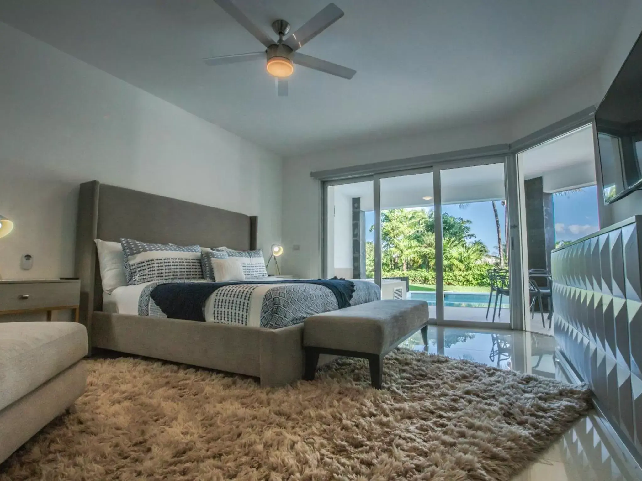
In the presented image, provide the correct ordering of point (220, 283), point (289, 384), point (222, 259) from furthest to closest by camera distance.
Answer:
1. point (222, 259)
2. point (220, 283)
3. point (289, 384)

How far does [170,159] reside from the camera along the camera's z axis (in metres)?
3.80

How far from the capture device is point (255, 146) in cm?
503

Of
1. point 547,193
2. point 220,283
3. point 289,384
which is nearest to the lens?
point 289,384

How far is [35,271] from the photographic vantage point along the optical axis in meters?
2.69

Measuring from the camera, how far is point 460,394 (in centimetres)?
182

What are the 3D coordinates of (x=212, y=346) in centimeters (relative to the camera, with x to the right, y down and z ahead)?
(-67, 65, 216)

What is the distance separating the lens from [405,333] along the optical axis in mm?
2397

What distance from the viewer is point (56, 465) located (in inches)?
47.0

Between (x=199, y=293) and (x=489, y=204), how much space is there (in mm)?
3612

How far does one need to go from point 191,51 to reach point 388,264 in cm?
344

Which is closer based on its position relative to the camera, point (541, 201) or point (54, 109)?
point (54, 109)

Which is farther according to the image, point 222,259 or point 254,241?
point 254,241

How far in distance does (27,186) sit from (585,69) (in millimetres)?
4728

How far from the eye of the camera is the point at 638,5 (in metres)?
2.21

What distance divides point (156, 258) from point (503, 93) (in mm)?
3703

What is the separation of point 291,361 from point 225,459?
29.9 inches

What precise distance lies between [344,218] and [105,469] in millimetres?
4460

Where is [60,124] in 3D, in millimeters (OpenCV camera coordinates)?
(-2121, -947, 2876)

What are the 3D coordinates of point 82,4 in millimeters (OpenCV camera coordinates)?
(-1601, -1583, 2366)

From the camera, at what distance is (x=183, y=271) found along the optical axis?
10.2 ft

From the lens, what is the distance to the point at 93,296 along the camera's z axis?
282 cm

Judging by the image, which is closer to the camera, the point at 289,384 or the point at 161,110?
the point at 289,384
